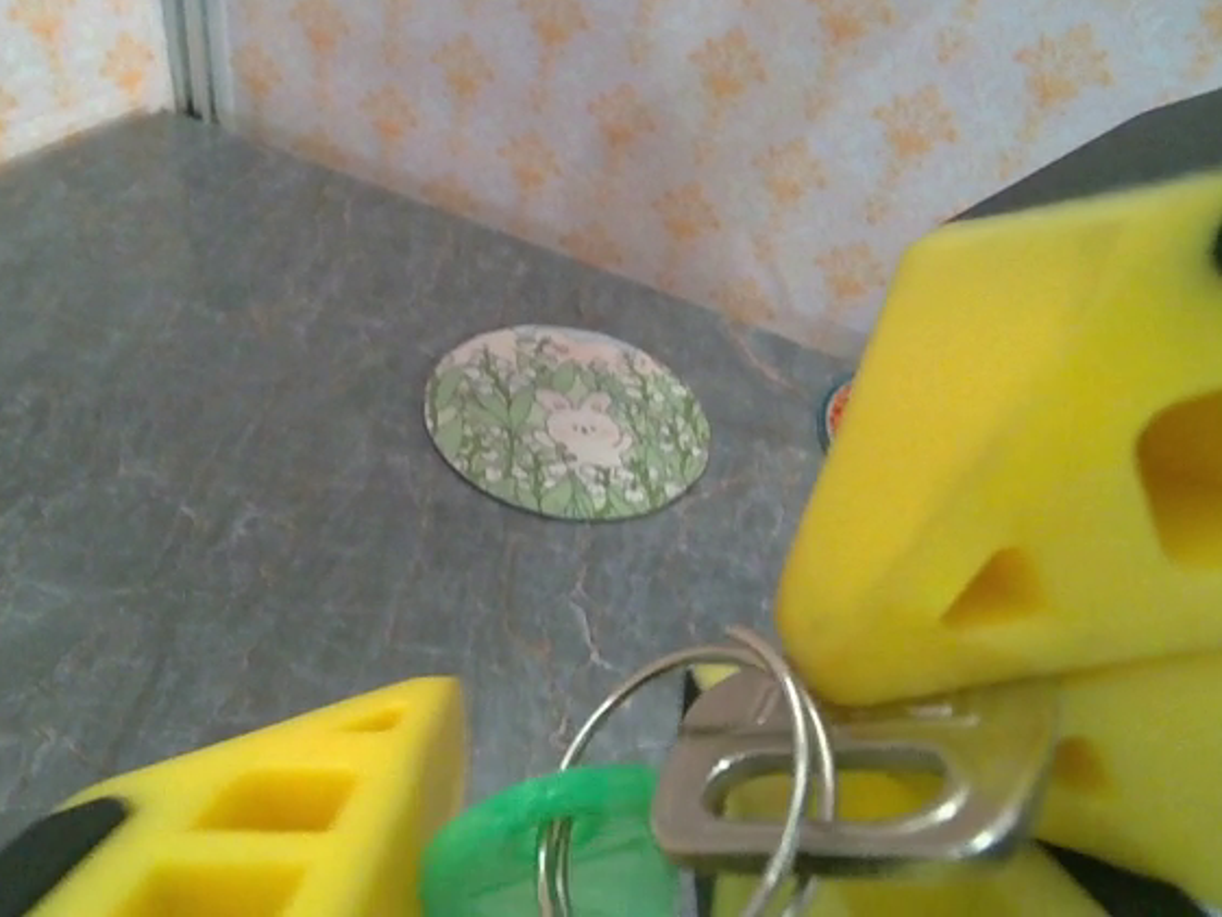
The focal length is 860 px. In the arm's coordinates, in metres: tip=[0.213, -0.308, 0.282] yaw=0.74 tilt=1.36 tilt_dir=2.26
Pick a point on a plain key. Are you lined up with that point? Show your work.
Plain key: pixel (835, 798)
Spot straight below the gripper: below the picture
Gap right in the picture ≈ 0.016 m
Gap up in the picture ≈ -0.019 m, after correcting for the viewing angle (in raw pixels, the point is above the landing spot)
Picture right, in the arm's axes = (cos(yaw), sin(yaw)) = (cos(0.74), sin(0.74)) = (0.738, 0.674)
Picture up, in the arm's axes = (-sin(yaw), cos(yaw)) = (-0.674, 0.738)
Move = gap right × picture right + gap up × picture up = 0.016 × (0.738, 0.674) + (-0.019) × (-0.674, 0.738) = (0.025, -0.003) m
Goal = tip + move = (0.213, -0.308) + (0.025, -0.003) = (0.238, -0.311) m
Length of the move = √(0.025² + (-0.003)²) = 0.025 m
Lined up (within 0.02 m)? 0.025 ≥ 0.02, so no
